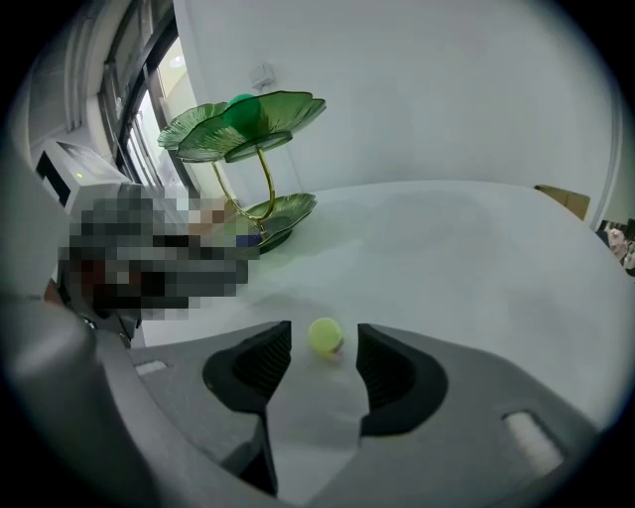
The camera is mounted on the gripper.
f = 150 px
Query: How far from the camera would you say point (274, 199) is? Give it in inches. No need to be exact. Say it as you would aloud.
Result: Nine inches.
Query: How far from the camera would you say the small yellow-green ball at (324, 337) is? Give it in inches. No need to be exact. Say it as you would aloud.
Result: Four inches.
Query: How far from the camera would you say point (294, 369) is? Give it in inches. No need to be exact. Say it as you would aloud.
Result: Four inches.
Query: How far from the camera would you say point (399, 303) is? Give it in inches. No need to be exact. Say it as you would aloud.
Result: Five inches.
